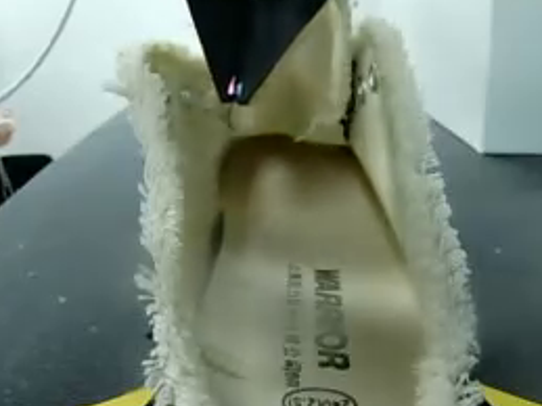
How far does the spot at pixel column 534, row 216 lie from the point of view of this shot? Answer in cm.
About 22.7cm
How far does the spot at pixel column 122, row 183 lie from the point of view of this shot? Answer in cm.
About 31.6cm
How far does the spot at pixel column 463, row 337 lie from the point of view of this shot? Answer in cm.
About 8.0cm
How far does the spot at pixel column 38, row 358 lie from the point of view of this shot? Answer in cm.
About 14.6cm
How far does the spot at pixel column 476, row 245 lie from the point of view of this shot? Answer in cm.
About 20.2cm
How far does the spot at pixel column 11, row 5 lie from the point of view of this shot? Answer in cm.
About 134.3cm
